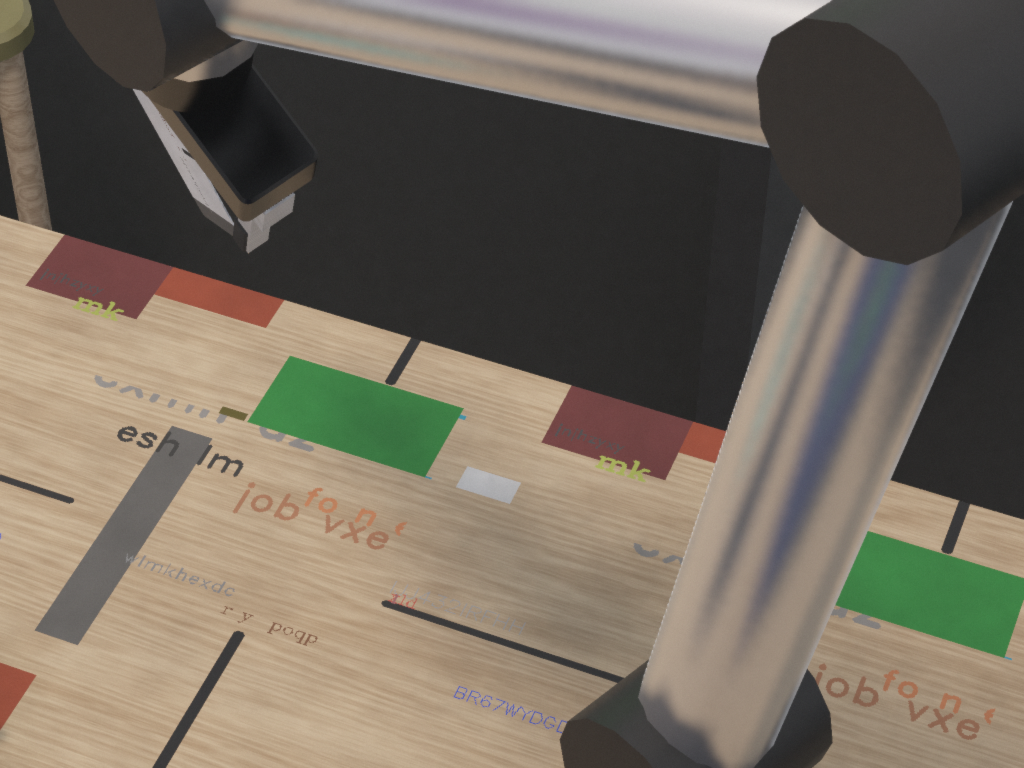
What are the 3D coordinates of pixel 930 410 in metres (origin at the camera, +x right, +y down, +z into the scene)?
(0.409, 0.026, 2.479)

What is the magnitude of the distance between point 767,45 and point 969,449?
1664mm

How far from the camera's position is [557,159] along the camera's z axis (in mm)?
2726

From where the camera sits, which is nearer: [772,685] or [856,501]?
[856,501]

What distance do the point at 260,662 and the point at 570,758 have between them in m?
0.237

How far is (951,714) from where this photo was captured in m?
1.341

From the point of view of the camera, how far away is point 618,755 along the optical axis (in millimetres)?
1149

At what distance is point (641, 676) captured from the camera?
1171 mm

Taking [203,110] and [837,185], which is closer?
[837,185]

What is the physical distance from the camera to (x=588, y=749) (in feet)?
3.836

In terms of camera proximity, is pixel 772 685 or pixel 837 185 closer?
pixel 837 185

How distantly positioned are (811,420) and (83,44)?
34.1 centimetres

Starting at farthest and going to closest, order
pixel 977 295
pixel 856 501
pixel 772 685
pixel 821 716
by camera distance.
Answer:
pixel 977 295 → pixel 821 716 → pixel 772 685 → pixel 856 501

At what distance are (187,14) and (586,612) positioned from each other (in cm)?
51.1

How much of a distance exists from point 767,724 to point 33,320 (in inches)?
23.98

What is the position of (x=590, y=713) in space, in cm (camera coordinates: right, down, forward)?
(3.6, 15.1, 115.9)

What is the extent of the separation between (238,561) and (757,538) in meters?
0.482

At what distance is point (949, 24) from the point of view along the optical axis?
0.778 meters

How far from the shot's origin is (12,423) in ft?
4.844

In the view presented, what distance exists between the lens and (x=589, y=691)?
1349mm

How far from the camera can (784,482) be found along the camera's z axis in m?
0.963

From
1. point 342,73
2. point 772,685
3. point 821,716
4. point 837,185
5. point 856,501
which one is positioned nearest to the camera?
point 837,185

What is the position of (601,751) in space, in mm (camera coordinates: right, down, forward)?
(41, 168, 1160)
